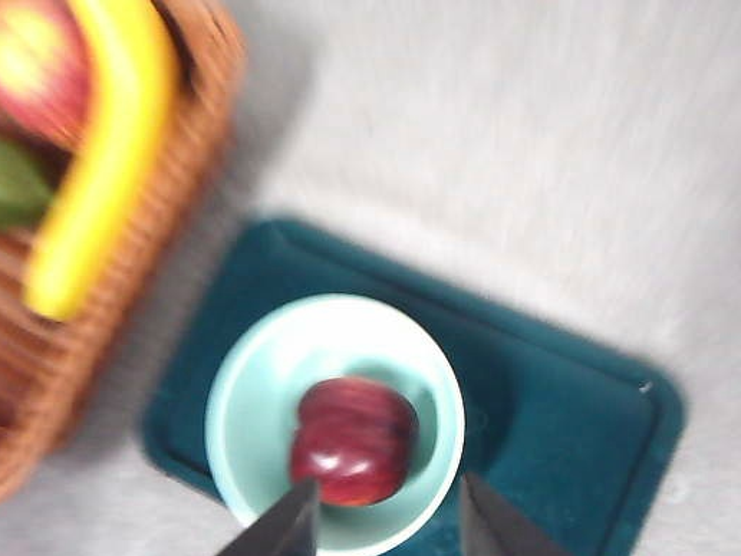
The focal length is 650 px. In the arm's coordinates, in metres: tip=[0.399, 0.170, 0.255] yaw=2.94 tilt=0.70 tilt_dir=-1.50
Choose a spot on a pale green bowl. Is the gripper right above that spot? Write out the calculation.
Pale green bowl: pixel (249, 390)
Spot straight below the gripper: (481, 525)
Error right in the picture: about -0.111 m
Error up in the picture: about 0.064 m
Picture right, in the arm's axes = (cos(yaw), sin(yaw)) = (cos(2.94), sin(2.94)) = (-0.980, 0.200)
Picture up, in the arm's axes = (-sin(yaw), cos(yaw)) = (-0.200, -0.980)
Move = error right * picture right + error up * picture up = -0.111 * (-0.980, 0.200) + 0.064 * (-0.200, -0.980) = (0.096, -0.085) m
Goal = tip + move = (0.399, 0.170) + (0.096, -0.085) = (0.495, 0.085) m
Length of the move = sqrt(0.096^2 + (-0.085)^2) = 0.128 m
Lined up (within 0.02 m)? 0.128 >= 0.02, so no
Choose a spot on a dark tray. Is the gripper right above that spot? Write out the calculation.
Dark tray: pixel (563, 431)
Spot straight below the gripper: (481, 525)
Error right in the picture: about 0.044 m
Error up in the picture: about 0.047 m
Picture right, in the arm's axes = (cos(yaw), sin(yaw)) = (cos(2.94), sin(2.94)) = (-0.980, 0.200)
Picture up, in the arm's axes = (-sin(yaw), cos(yaw)) = (-0.200, -0.980)
Move = error right * picture right + error up * picture up = 0.044 * (-0.980, 0.200) + 0.047 * (-0.200, -0.980) = (-0.053, -0.037) m
Goal = tip + move = (0.399, 0.170) + (-0.053, -0.037) = (0.346, 0.133) m
Length of the move = sqrt((-0.053)^2 + (-0.037)^2) = 0.065 m
Lined up (within 0.02 m)? 0.065 >= 0.02, so no
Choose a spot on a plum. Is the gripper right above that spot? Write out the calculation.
Plum: pixel (353, 441)
Spot straight below the gripper: (481, 525)
Error right in the picture: about -0.053 m
Error up in the picture: about 0.036 m
Picture right, in the arm's axes = (cos(yaw), sin(yaw)) = (cos(2.94), sin(2.94)) = (-0.980, 0.200)
Picture up, in the arm's axes = (-sin(yaw), cos(yaw)) = (-0.200, -0.980)
Move = error right * picture right + error up * picture up = -0.053 * (-0.980, 0.200) + 0.036 * (-0.200, -0.980) = (0.045, -0.046) m
Goal = tip + move = (0.399, 0.170) + (0.045, -0.046) = (0.444, 0.124) m
Length of the move = sqrt(0.045^2 + (-0.046)^2) = 0.064 m
Lined up (within 0.02 m)? 0.064 >= 0.02, so no
